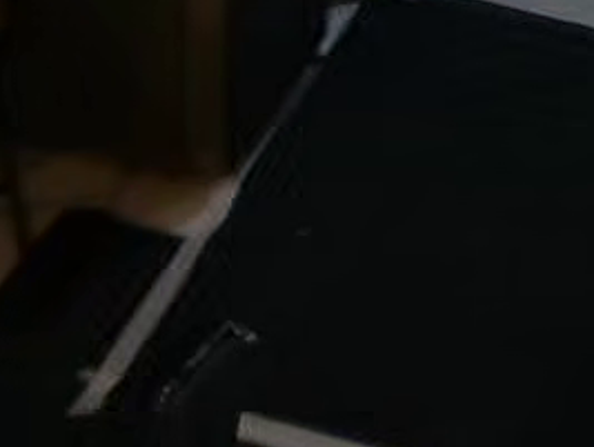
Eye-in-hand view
**Question:** what is distance between point <63, 361> and point <156, 423>
I need it in m.
**Answer:** 1.050 metres

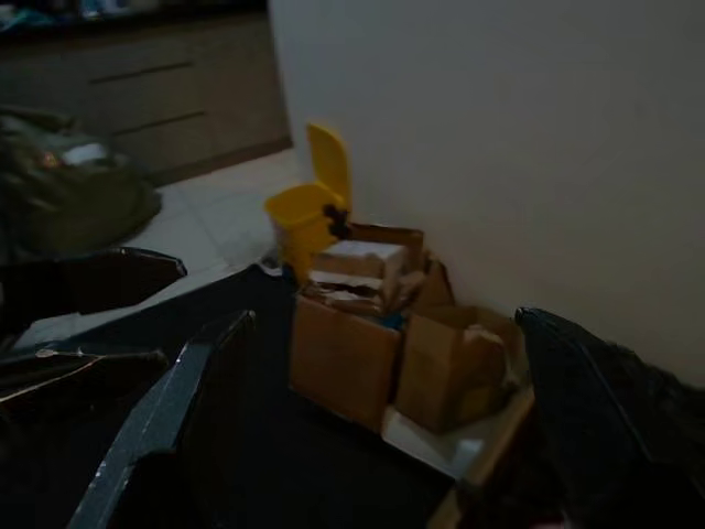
**Question:** what is distance between the stacked brown cartons at <364, 330> and point <139, 366>
I need it in m.
**Answer:** 0.681 metres

